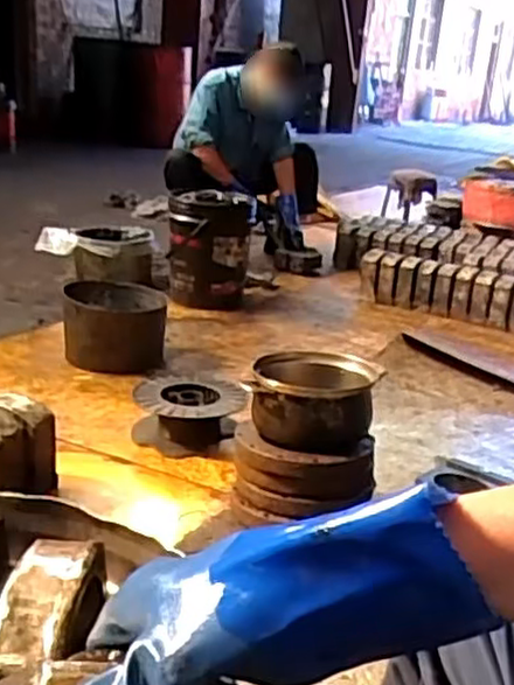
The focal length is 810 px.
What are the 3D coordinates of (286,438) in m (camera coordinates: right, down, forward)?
(0.053, 0.169, 1.415)

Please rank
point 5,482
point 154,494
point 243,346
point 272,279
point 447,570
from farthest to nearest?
point 272,279 > point 243,346 > point 154,494 > point 5,482 > point 447,570

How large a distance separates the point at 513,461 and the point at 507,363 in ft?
2.552

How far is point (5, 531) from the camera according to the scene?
0.803m

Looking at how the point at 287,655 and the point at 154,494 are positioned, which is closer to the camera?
the point at 287,655

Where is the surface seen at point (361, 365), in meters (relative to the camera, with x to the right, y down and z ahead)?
(0.197, 0.044, 1.519)

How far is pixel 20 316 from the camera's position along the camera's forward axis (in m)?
2.553

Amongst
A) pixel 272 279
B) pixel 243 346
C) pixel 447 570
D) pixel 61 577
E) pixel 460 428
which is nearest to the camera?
pixel 447 570

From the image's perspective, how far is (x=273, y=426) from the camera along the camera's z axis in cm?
141.5

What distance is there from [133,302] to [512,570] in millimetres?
1933

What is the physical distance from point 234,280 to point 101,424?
966 mm

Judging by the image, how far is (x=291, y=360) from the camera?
60.77 inches

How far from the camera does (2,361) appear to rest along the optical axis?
219.9cm

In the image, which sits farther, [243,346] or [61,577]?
[243,346]

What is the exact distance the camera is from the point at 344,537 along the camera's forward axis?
0.349 meters

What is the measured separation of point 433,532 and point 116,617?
0.188 metres

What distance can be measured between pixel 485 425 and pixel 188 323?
963 mm

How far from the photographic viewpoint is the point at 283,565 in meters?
0.361

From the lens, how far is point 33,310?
2602 mm

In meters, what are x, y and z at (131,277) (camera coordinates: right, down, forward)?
(-0.436, -0.225, 2.887)

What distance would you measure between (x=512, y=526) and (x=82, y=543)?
0.498m

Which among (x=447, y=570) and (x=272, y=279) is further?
(x=272, y=279)

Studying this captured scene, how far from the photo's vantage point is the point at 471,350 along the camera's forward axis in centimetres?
262.2
